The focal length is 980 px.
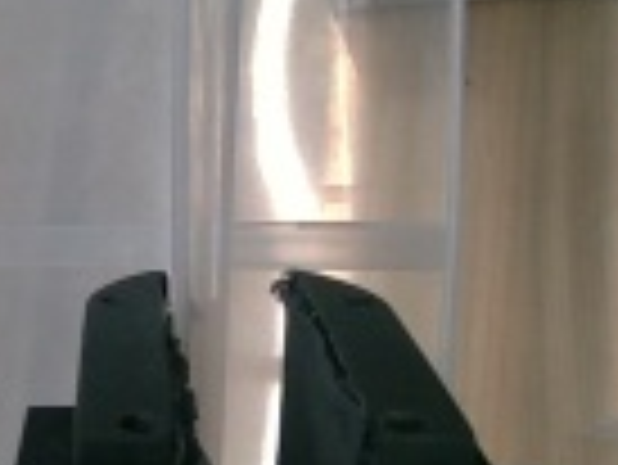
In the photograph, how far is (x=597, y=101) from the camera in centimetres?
28.7

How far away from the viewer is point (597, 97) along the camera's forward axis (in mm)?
287

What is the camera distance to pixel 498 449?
0.27 m

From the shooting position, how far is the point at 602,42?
0.954ft

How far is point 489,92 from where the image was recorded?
293 mm

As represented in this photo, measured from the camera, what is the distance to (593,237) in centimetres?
27.9

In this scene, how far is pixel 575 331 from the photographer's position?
27.5cm

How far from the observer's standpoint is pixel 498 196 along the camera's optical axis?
287 millimetres

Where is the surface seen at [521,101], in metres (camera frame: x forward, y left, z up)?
(0.291, -0.057, 0.036)

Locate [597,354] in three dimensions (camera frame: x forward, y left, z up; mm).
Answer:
(272, -73, -33)

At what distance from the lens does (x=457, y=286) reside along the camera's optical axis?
0.928ft
